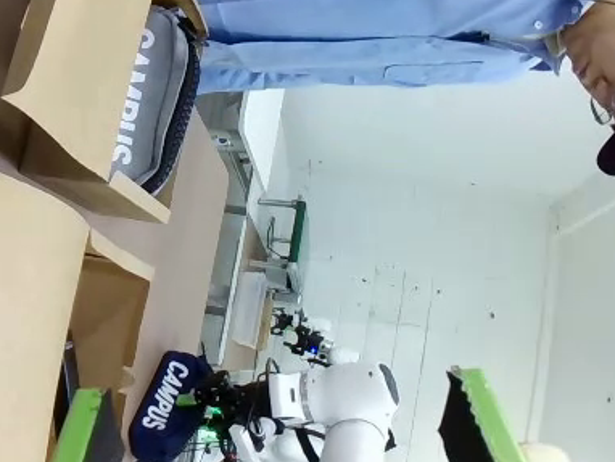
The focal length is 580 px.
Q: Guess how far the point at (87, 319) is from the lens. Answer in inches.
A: 23.4 inches
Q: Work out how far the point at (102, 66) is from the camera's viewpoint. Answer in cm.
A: 39.6 centimetres
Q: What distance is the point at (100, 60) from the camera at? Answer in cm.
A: 39.0 centimetres
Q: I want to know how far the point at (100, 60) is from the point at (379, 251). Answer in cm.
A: 338.9 centimetres
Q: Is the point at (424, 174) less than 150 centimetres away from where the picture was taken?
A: no
